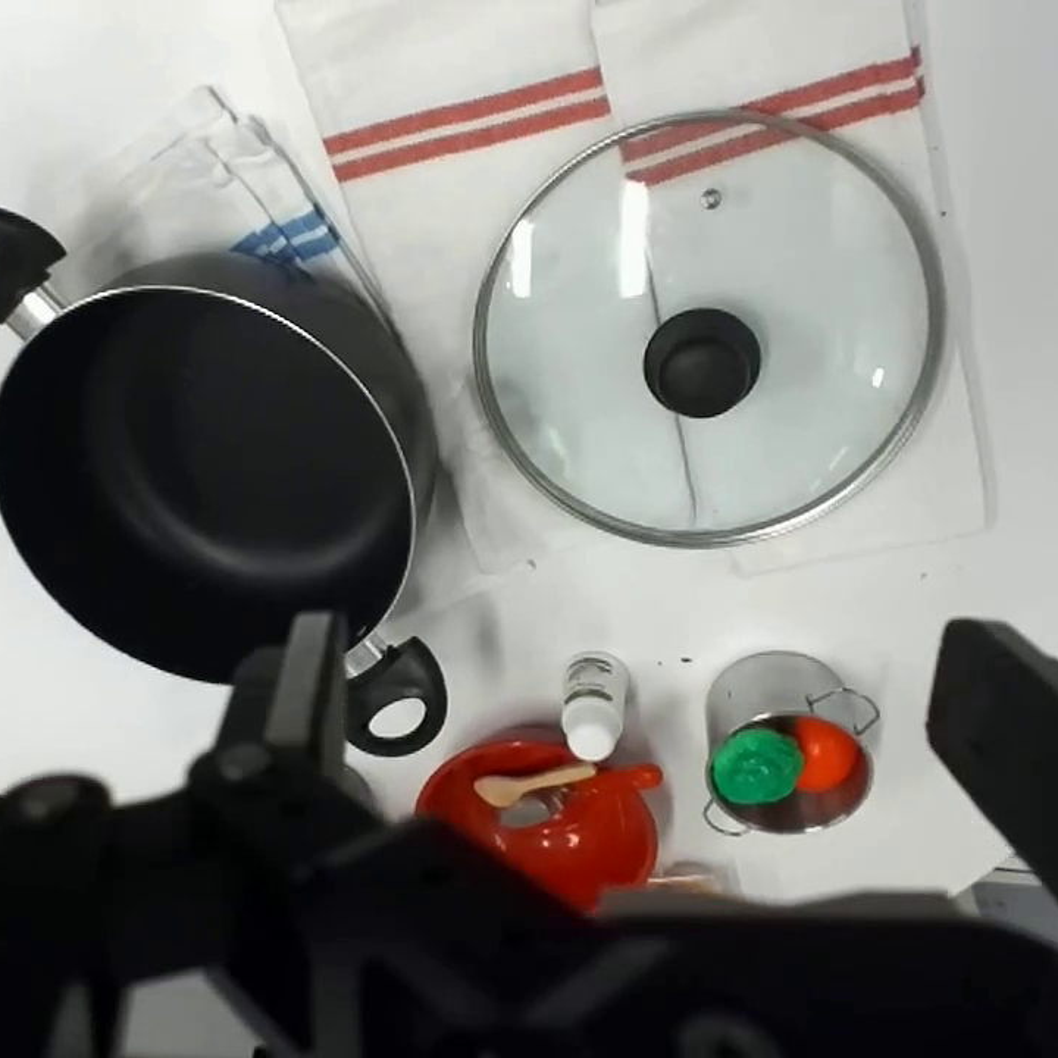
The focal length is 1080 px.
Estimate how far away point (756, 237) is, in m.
0.565
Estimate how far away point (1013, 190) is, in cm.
53.7
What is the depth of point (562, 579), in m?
0.689
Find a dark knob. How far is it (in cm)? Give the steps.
Pixel: (701, 350)
Edge pixels: (660, 403), (741, 322)
Span in the image = sqrt((741 - 660)**2 + (403 - 322)**2) = 115 px
True span ~ 5.7 cm
Depth = focal length * true span / span in the image = 1080 * 5.7 / 115 = 53.5 cm
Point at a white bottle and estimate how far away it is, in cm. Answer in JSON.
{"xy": [597, 685], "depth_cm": 68.8}
